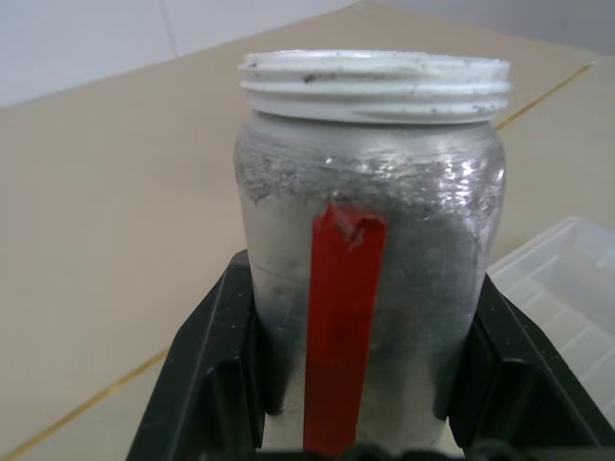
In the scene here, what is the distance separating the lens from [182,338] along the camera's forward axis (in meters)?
0.062

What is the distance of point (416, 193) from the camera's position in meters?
0.054

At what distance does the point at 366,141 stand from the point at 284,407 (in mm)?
50

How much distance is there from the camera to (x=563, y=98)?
425 millimetres

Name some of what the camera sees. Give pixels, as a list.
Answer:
- jar (370, 250)

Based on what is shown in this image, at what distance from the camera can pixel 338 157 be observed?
55mm

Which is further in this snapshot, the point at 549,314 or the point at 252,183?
the point at 549,314

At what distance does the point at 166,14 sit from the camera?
54.2cm

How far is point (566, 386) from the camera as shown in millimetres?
58

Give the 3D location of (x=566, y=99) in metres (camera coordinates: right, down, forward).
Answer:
(0.291, -0.151, 0.424)

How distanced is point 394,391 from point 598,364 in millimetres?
187

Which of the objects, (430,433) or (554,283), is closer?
(430,433)

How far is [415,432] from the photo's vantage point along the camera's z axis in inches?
2.74

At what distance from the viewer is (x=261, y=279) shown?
0.208 ft

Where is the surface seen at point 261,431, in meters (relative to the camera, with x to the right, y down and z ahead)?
(-0.009, 0.038, 0.071)

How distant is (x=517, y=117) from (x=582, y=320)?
10.39 inches

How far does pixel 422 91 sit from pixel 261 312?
0.044m
